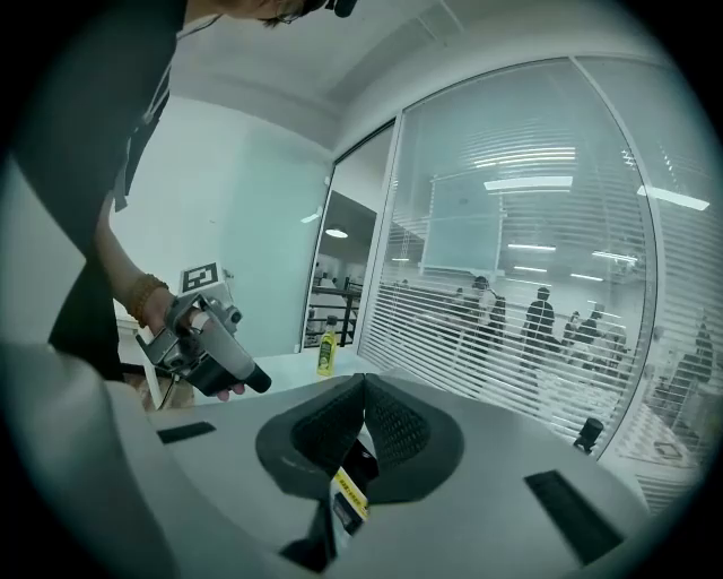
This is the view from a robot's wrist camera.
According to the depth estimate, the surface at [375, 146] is 1150 millimetres from the camera.
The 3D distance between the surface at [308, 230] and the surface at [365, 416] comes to 1684 millimetres.
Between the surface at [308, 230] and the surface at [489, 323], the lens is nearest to the surface at [489, 323].
